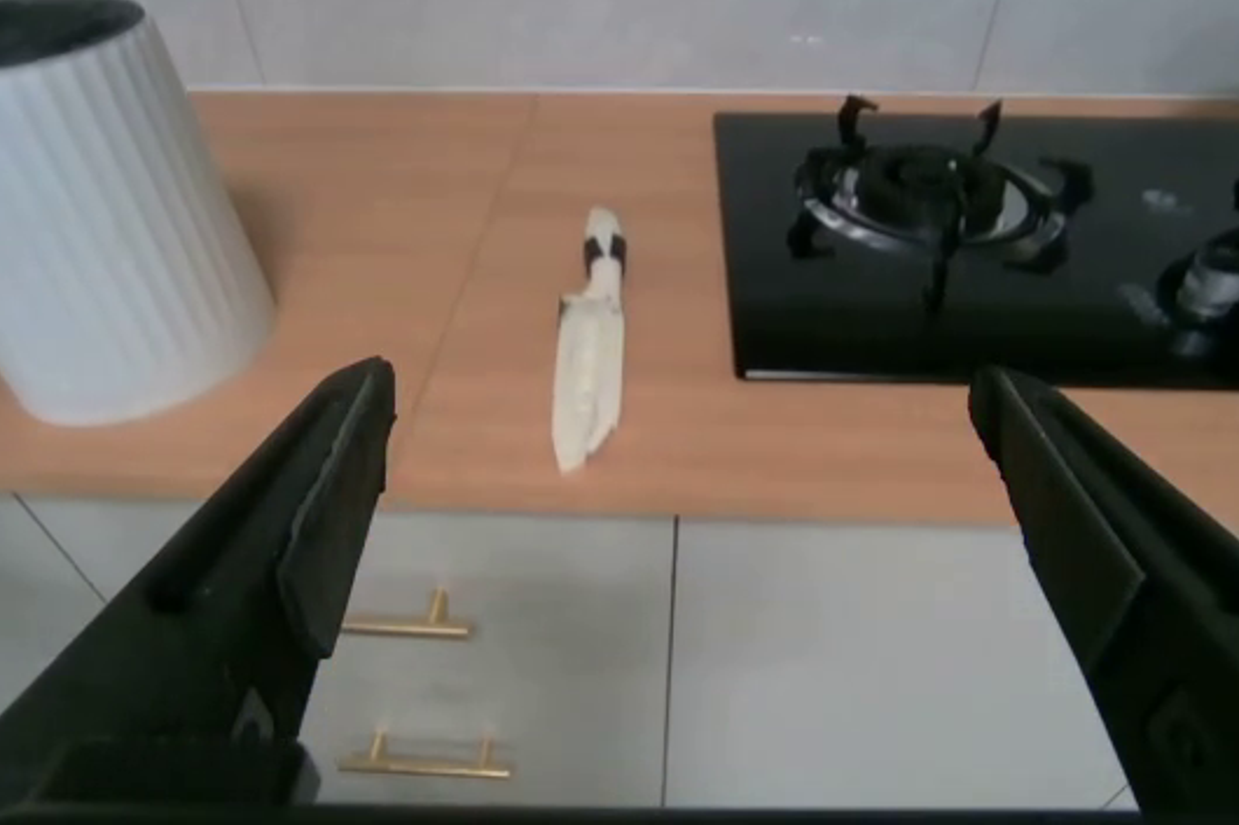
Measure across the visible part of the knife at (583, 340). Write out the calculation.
Actual span ≈ 4.2 cm
Edges: (557, 340), (622, 342)
Span in the image = √((622 − 557)² + (342 − 340)²) = 65 px
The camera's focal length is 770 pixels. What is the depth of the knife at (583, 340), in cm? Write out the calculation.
Distance = focal length × actual span ÷ span in the image = 770 × 4.2 ÷ 65 = 49.8 cm
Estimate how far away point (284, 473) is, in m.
0.099
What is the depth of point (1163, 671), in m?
0.084
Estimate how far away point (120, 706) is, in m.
0.067
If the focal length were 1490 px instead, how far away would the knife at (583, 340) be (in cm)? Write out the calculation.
Distance = focal length × actual span ÷ span in the image = 1490 × 4.2 ÷ 65 = 96.3 cm
